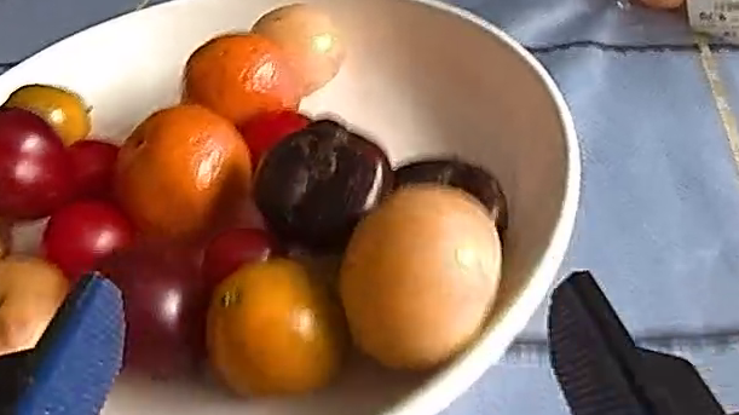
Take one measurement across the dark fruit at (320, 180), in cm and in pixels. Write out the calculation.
Real span ≈ 3.8 cm
Endpoints: (275, 235), (359, 134)
Apparent span = √((359 − 275)² + (235 − 134)²) = 131 px
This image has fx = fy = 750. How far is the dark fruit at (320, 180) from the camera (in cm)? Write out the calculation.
Distance from the camera = focal length × real span ÷ apparent span = 750 × 3.8 ÷ 131 = 21.8 cm
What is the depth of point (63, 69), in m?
0.332
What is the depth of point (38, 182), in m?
0.228
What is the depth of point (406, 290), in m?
0.173
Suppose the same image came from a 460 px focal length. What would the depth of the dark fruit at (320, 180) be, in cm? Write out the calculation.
Distance from the camera = focal length × real span ÷ apparent span = 460 × 3.8 ÷ 131 = 13.3 cm
